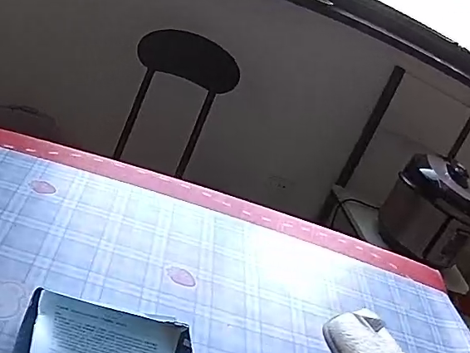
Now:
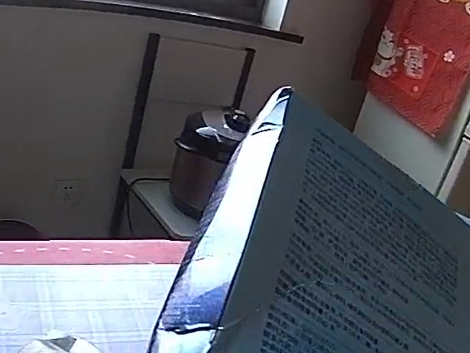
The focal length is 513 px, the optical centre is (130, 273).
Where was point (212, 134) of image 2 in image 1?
[436, 179]
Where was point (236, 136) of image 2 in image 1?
[456, 188]
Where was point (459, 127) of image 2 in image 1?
out of view
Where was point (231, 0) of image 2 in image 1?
[467, 56]
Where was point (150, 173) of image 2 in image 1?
[362, 197]
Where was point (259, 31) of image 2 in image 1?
out of view
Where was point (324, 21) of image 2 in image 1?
out of view
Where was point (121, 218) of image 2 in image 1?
hidden
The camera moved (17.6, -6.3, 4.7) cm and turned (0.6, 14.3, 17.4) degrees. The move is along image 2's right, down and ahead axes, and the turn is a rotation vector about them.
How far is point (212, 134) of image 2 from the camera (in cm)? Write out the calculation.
Match in image 1: (436, 179)
Lens distortion: too large to triangulate
Depth by eye: about 124.1 cm
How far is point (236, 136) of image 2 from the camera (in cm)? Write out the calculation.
Match in image 1: (456, 188)
Lens distortion: too large to triangulate
Depth by eye: about 125.5 cm
